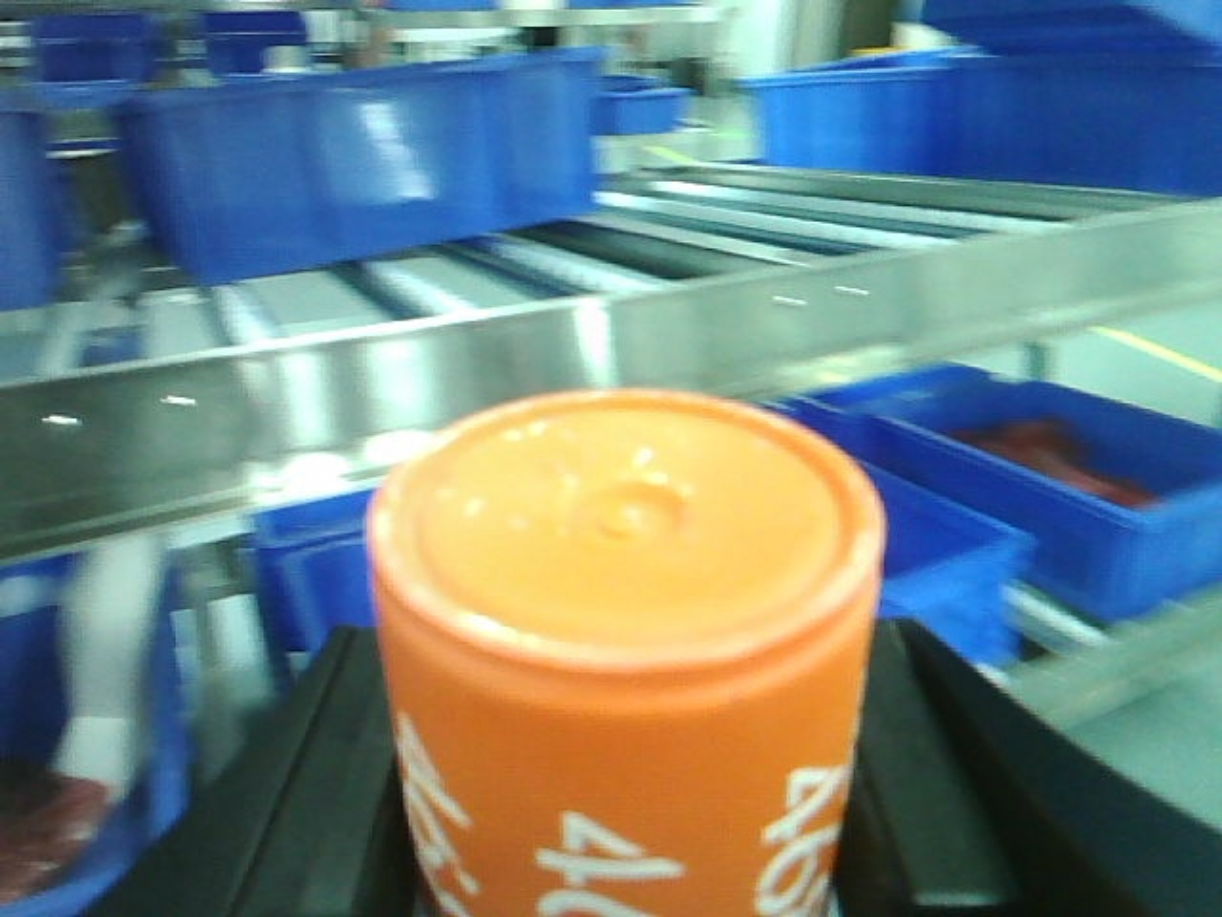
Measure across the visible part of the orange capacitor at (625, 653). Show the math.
Real size ≈ 4.2 cm
Edges: (380, 653), (869, 653)
Apparent size = 869 − 380 = 489 px
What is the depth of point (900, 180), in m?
1.189
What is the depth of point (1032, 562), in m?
1.337
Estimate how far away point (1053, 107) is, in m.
1.167
